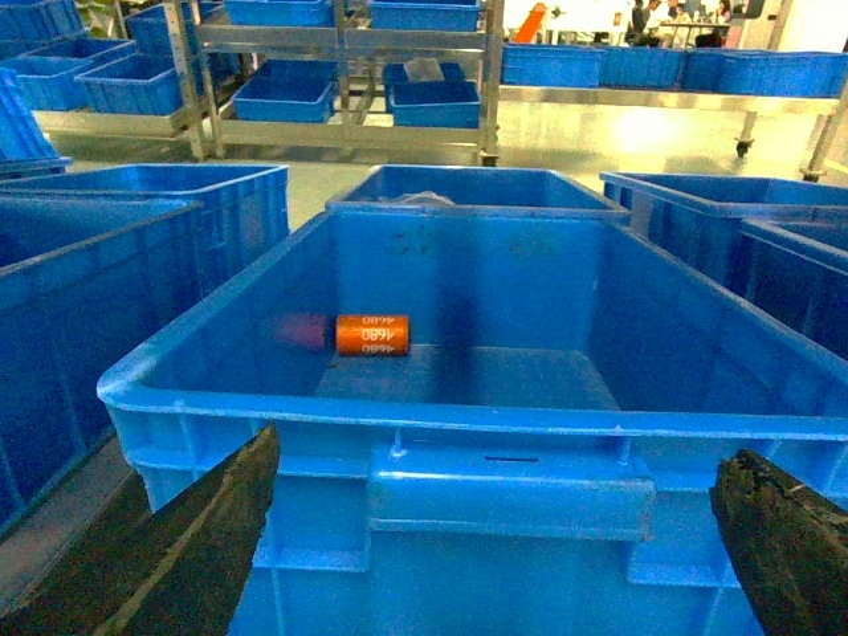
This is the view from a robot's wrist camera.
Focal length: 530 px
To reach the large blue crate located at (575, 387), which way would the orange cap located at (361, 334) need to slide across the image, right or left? right
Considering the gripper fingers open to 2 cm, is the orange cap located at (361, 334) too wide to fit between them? yes
